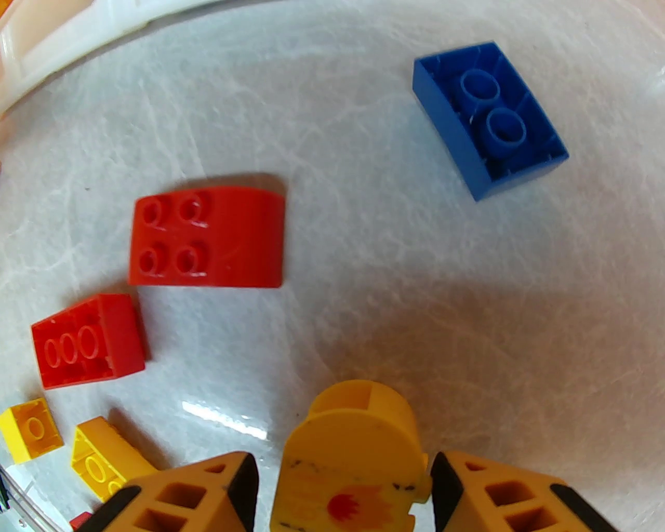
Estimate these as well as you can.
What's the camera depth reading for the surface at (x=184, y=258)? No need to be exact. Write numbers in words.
ten centimetres
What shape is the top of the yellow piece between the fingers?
Rounded, like an arch
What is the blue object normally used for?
It is a toy brick used for building things by snapping it together with other bricks.
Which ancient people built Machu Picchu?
The Inca built Machu Picchu in the 15th century.
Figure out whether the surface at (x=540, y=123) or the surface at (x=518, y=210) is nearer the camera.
the surface at (x=540, y=123)
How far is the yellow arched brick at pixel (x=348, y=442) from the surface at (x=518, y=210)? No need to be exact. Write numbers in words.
nine centimetres
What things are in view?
Red, blue and yellow toy bricks, orange gripper fingers, a white plastic edge
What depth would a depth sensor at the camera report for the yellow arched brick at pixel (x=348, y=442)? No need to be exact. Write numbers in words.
eight centimetres
